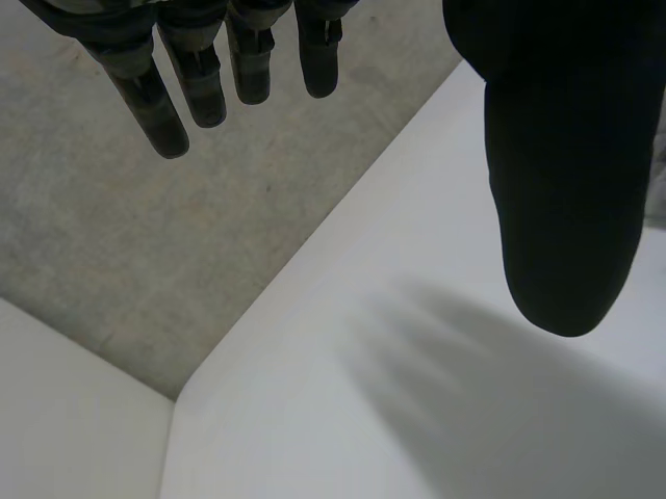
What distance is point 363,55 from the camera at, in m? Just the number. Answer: 0.644
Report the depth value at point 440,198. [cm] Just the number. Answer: 39.5
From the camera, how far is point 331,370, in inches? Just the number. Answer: 13.4
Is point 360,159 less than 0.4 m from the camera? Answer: No
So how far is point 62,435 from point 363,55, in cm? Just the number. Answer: 64.5
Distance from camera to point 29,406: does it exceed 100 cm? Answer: No
